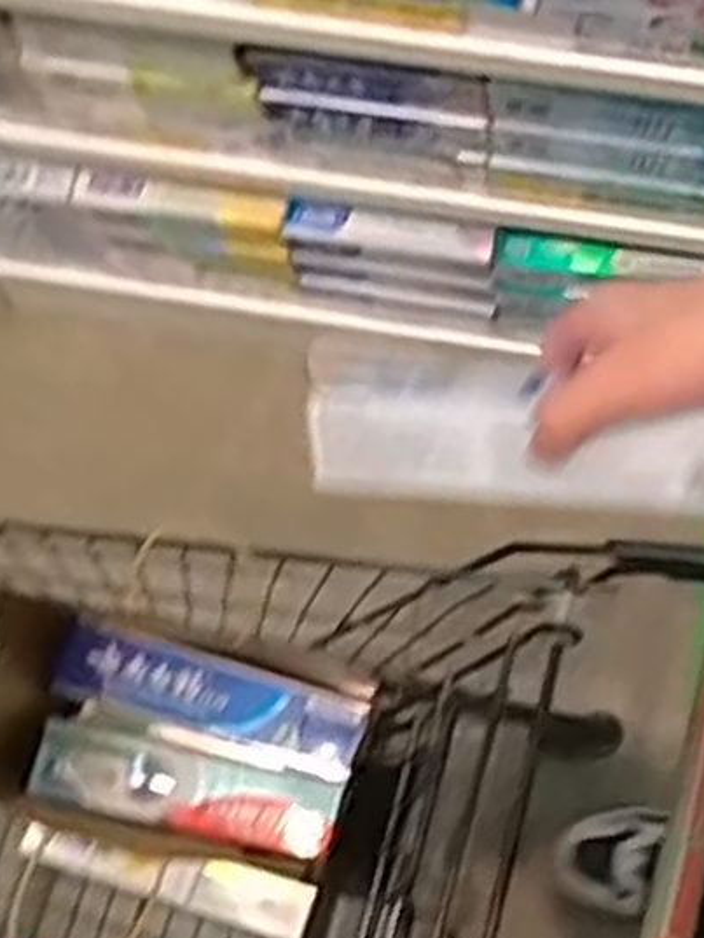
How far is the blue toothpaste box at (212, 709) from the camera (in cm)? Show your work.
Opposite edges: (59, 656), (356, 749)
Physical size ≈ 23.3 cm
Apparent size = sqrt((356 - 59)^2 + (749 - 656)^2) = 311 px
Focal length ≈ 1280 px
Distance from the camera = focal length * physical size / apparent size = 1280 * 23.3 / 311 = 95.9 cm
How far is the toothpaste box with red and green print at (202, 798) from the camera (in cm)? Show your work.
Opposite edges: (36, 752), (333, 823)
Physical size ≈ 23.0 cm
Apparent size = sqrt((333 - 36)^2 + (823 - 752)^2) = 305 px
Distance from the camera = focal length * physical size / apparent size = 1280 * 23.0 / 305 = 96.5 cm
